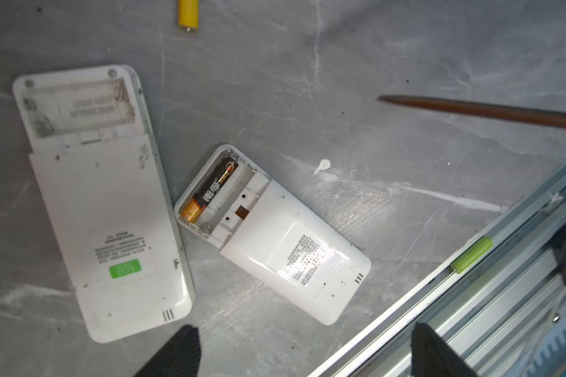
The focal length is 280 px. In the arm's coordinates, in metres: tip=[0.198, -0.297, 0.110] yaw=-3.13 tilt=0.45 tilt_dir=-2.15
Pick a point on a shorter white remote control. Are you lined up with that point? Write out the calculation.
Shorter white remote control: pixel (288, 252)
Spot straight below the gripper: (270, 257)
Error right in the image ≈ 0.012 m
Error up in the image ≈ 0.002 m
Image right, in the arm's axes = (cos(yaw), sin(yaw)) = (cos(-3.13), sin(-3.13)) = (-1.000, -0.012)
Image up, in the arm's axes = (-sin(yaw), cos(yaw)) = (0.012, -1.000)
Move = error right · image right + error up · image up = 0.012 · (-1.000, -0.012) + 0.002 · (0.012, -1.000) = (-0.012, -0.002) m
Target = tip + move = (0.198, -0.297) + (-0.012, -0.002) = (0.186, -0.299) m
Length of the move = √((-0.012)² + (-0.002)²) = 0.012 m
Lined up (within 0.02 m)? 0.012 < 0.02, so yes
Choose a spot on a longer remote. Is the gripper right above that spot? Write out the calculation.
Longer remote: pixel (105, 205)
Spot straight below the gripper: (270, 257)
Error right in the image ≈ -0.087 m
Error up in the image ≈ 0.034 m
Image right, in the arm's axes = (cos(yaw), sin(yaw)) = (cos(-3.13), sin(-3.13)) = (-1.000, -0.012)
Image up, in the arm's axes = (-sin(yaw), cos(yaw)) = (0.012, -1.000)
Move = error right · image right + error up · image up = -0.087 · (-1.000, -0.012) + 0.034 · (0.012, -1.000) = (0.087, -0.033) m
Target = tip + move = (0.198, -0.297) + (0.087, -0.033) = (0.285, -0.330) m
Length of the move = √(0.087² + (-0.033)²) = 0.093 m
Lined up (within 0.02 m)? 0.093 ≥ 0.02, so no
